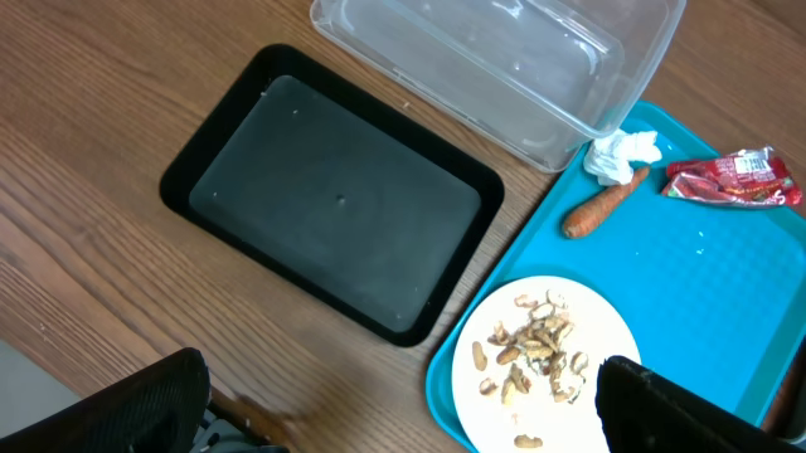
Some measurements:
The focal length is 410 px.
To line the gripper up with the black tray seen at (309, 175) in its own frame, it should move 9.2 cm left and 5.8 cm down.
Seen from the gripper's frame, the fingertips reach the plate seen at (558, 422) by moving 14.6 cm right, 26.1 cm down and 19.3 cm forward.
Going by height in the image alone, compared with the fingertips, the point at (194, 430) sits lower.
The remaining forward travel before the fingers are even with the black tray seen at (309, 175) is 31.0 cm.
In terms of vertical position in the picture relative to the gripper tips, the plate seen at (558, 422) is further down.
